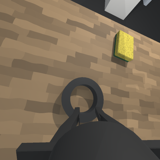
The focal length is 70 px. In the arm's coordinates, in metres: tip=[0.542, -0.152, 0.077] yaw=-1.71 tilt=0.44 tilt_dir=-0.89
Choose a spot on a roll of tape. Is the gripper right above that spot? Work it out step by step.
Roll of tape: pixel (95, 93)
Where the gripper would land: (73, 104)
Gap right in the picture ≈ 0.061 m
Gap up in the picture ≈ 0.028 m
Picture right, in the arm's axes = (cos(yaw), sin(yaw)) = (cos(-1.71), sin(-1.71)) = (-0.139, -0.990)
Picture up, in the arm's axes = (-sin(yaw), cos(yaw)) = (0.990, -0.139)
Move = gap right × picture right + gap up × picture up = 0.061 × (-0.139, -0.990) + 0.028 × (0.990, -0.139) = (0.019, -0.064) m
New position = tip + move = (0.542, -0.152) + (0.019, -0.064) = (0.561, -0.216) m
Length of the move = √(0.019² + (-0.064)²) = 0.067 m
Lined up (within 0.02 m)? 0.067 ≥ 0.02, so no
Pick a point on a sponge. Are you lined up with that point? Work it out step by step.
Sponge: pixel (123, 46)
Where the gripper would land: (73, 104)
Gap right in the picture ≈ 0.192 m
Gap up in the picture ≈ 0.202 m
Picture right, in the arm's axes = (cos(yaw), sin(yaw)) = (cos(-1.71), sin(-1.71)) = (-0.139, -0.990)
Picture up, in the arm's axes = (-sin(yaw), cos(yaw)) = (0.990, -0.139)
Move = gap right × picture right + gap up × picture up = 0.192 × (-0.139, -0.990) + 0.202 × (0.990, -0.139) = (0.173, -0.218) m
New position = tip + move = (0.542, -0.152) + (0.173, -0.218) = (0.715, -0.370) m
Length of the move = √(0.173² + (-0.218)²) = 0.278 m
Lined up (within 0.02 m)? 0.278 ≥ 0.02, so no
